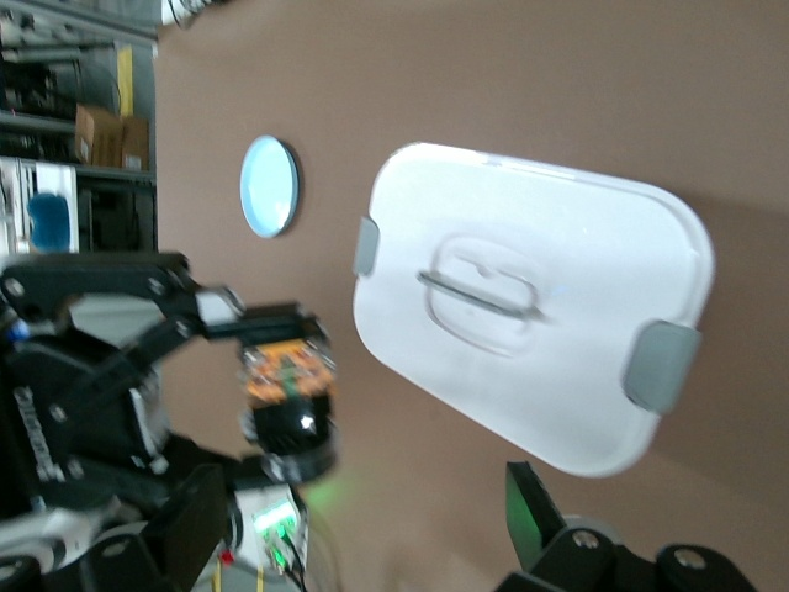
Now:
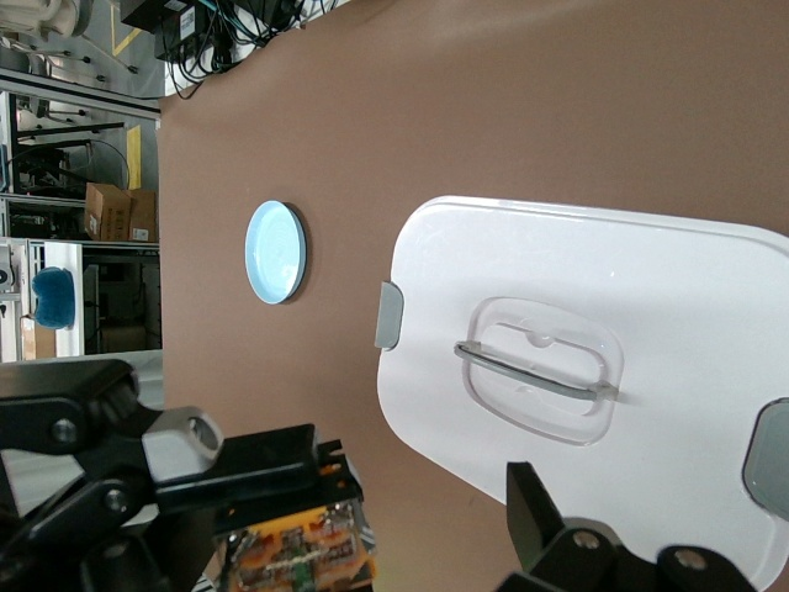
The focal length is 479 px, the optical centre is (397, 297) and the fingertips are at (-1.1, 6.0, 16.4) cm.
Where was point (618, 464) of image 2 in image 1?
[536, 372]
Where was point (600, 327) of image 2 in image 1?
[535, 263]
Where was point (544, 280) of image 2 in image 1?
[494, 222]
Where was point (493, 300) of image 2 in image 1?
[453, 237]
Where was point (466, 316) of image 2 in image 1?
[430, 249]
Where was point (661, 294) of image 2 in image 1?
[582, 237]
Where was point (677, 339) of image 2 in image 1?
[589, 274]
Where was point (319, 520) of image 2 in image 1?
[301, 350]
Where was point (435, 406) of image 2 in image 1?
[401, 325]
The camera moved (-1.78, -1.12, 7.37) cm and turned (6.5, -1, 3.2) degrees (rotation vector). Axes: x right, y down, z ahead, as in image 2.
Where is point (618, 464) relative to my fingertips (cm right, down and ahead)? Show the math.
Match in image 1: (536, 372)
Lens distortion: small
With the camera's turn undone = (536, 372) rotated by (-6.5, 1, -3.2) degrees = (554, 421)
Disparity in x = 554 − 618 = -64 px
Pixels from centre = 554 − 397 = 157 px
Depth = (focal length × move right − pixels from centre × move ahead) / disparity = (479 × (-1.78) − 157 × 7.37) / (-64) = (-852.62 − 1157.09) / (-64) = -2009.71 / (-64) = 31.4 cm
Right of the camera = (x − centre x) × depth / focal length = (618 − 397) × 31.4 / 479 = 14.5 cm
Down from the camera = (y − centre y) × depth / focal length = (464 − 297) × 31.4 / 479 = 10.9 cm
From the fingertips = (right, down, depth) − fingertips = (14.5, 10.9, 31.4) − (-1.1, 6.0, 16.4) = (15.6, 4.9, 15.0) cm
Would the fingertips close on that exact spot? no
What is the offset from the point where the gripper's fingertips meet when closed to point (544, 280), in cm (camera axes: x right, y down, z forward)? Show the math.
Match in image 1: (494, 222)
Lens distortion: small
With the camera's turn undone = (494, 222) rotated by (-6.5, 1, -3.2) degrees = (499, 271)
Disparity in x = 499 − 544 = -45 px
Pixels from centre = 499 − 397 = 102 px
Depth = (focal length × move right − pixels from centre × move ahead) / disparity = (479 × (-1.78) − 102 × 7.37) / (-45) = (-852.62 − 751.74) / (-45) = -1604.36 / (-45) = 35.7 cm
Right of the camera = (x − centre x) × depth / focal length = (544 − 397) × 35.7 / 479 = 11.0 cm
Down from the camera = (y − centre y) × depth / focal length = (280 − 297) × 35.7 / 479 = -1.3 cm
From the fingertips = (right, down, depth) − fingertips = (11.0, -1.3, 35.7) − (-1.1, 6.0, 16.4) = (12.1, -7.3, 19.3) cm
Would the fingertips close on that exact spot? no
